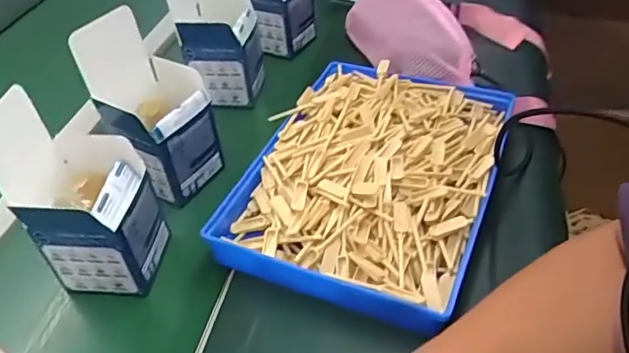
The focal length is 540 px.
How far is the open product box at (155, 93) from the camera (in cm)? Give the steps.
Edges: (91, 21), (212, 178)
Physical size ≈ 20.6 cm
Apparent size = sqrt((212 - 91)^2 + (178 - 21)^2) = 198 px
Distance = focal length * physical size / apparent size = 540 * 20.6 / 198 = 56.2 cm
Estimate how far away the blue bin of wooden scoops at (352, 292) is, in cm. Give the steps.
Edges: (206, 223), (457, 302)
Physical size ≈ 27.4 cm
Apparent size = sqrt((457 - 206)^2 + (302 - 223)^2) = 263 px
Distance = focal length * physical size / apparent size = 540 * 27.4 / 263 = 56.3 cm
